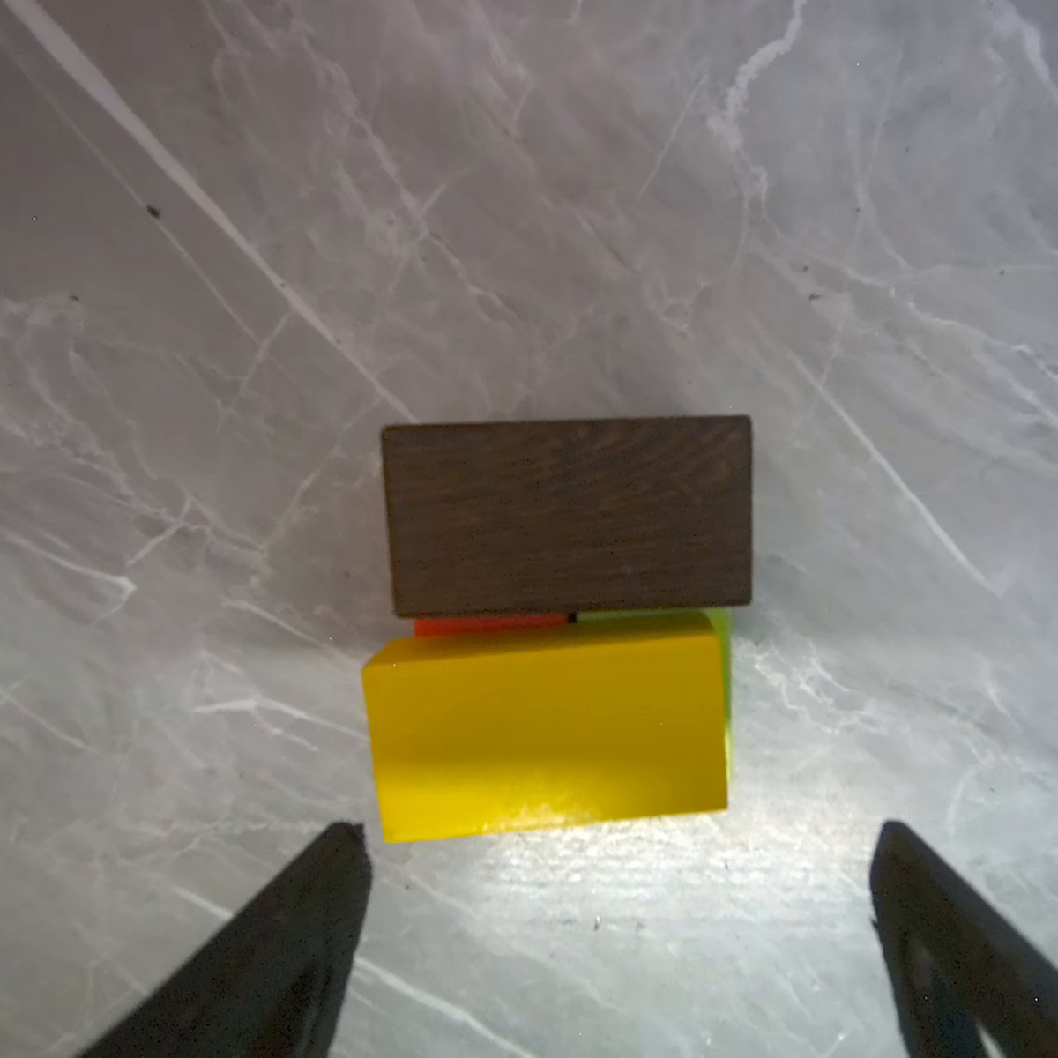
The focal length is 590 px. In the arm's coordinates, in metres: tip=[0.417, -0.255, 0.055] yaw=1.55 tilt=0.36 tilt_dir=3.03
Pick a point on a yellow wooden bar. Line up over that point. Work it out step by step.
Yellow wooden bar: at (548, 725)
Spot straight below the gripper: (611, 825)
Gap right in the image ≈ -0.010 m
Gap up in the image ≈ 0.017 m
Image right, in the arm's axes = (cos(yaw), sin(yaw)) = (cos(1.55), sin(1.55)) = (0.021, 1.000)
Image up, in the arm's axes = (-sin(yaw), cos(yaw)) = (-1.000, 0.021)
Move = gap right · image right + gap up · image up = -0.010 · (0.021, 1.000) + 0.017 · (-1.000, 0.021) = (-0.017, -0.010) m
Goal = tip + move = (0.417, -0.255) + (-0.017, -0.010) = (0.400, -0.265) m
Distance to move = √((-0.017)² + (-0.010)²) = 0.01972 m
Lined up to begin with (within 0.02 m)? 0.01972 < 0.02, so yes
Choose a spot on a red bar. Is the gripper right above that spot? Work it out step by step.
Red bar: at (537, 622)
Spot straight below the gripper: (611, 825)
Gap right in the image ≈ -0.014 m
Gap up in the image ≈ 0.031 m
Image right, in the arm's axes = (cos(yaw), sin(yaw)) = (cos(1.55), sin(1.55)) = (0.021, 1.000)
Image up, in the arm's axes = (-sin(yaw), cos(yaw)) = (-1.000, 0.021)
Move = gap right · image right + gap up · image up = -0.014 · (0.021, 1.000) + 0.031 · (-1.000, 0.021) = (-0.031, -0.013) m
Goal = tip + move = (0.417, -0.255) + (-0.031, -0.013) = (0.386, -0.268) m
Distance to move = √((-0.031)² + (-0.013)²) = 0.034 m
Lined up (within 0.02 m)? 0.034 ≥ 0.02, so no
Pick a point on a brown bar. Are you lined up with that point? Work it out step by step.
Brown bar: at (572, 516)
Spot straight below the gripper: (611, 825)
Gap right in the image ≈ -0.006 m
Gap up in the image ≈ 0.051 m
Image right, in the arm's axes = (cos(yaw), sin(yaw)) = (cos(1.55), sin(1.55)) = (0.021, 1.000)
Image up, in the arm's axes = (-sin(yaw), cos(yaw)) = (-1.000, 0.021)
Move = gap right · image right + gap up · image up = -0.006 · (0.021, 1.000) + 0.051 · (-1.000, 0.021) = (-0.051, -0.005) m
Goal = tip + move = (0.417, -0.255) + (-0.051, -0.005) = (0.366, -0.260) m
Distance to move = √((-0.051)² + (-0.005)²) = 0.051 m
Lined up (within 0.02 m)? 0.051 ≥ 0.02, so no
